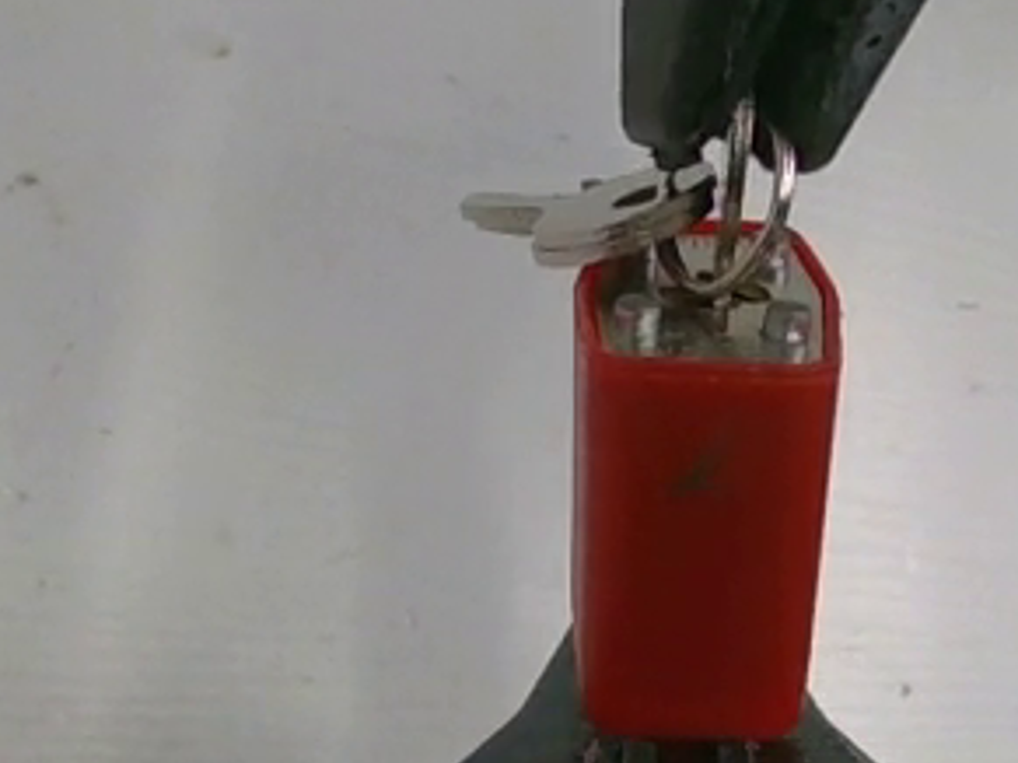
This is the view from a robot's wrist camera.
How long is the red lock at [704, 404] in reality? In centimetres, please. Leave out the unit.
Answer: 3.1
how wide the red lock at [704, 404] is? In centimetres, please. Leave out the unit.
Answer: 1.7
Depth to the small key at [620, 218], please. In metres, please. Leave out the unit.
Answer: 0.103
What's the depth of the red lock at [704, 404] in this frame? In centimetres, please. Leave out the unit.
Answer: 9.1
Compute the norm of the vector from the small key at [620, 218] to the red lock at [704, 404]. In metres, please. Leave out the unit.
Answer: 0.019
